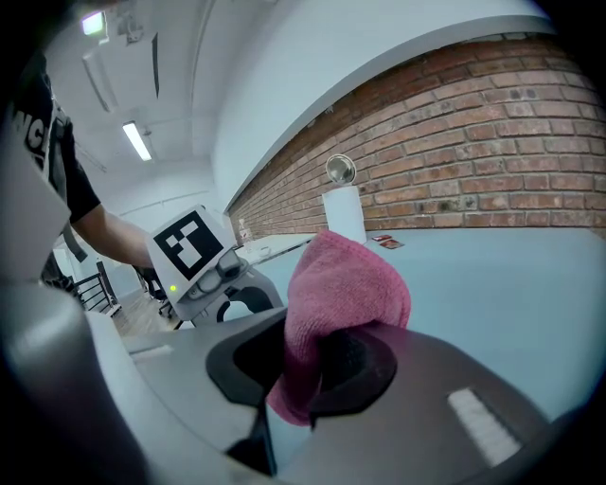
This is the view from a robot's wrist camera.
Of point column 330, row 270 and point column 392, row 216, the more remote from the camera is point column 392, row 216.
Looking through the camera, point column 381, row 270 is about 3.3 inches away.
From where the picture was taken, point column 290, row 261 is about 21.2 inches away.
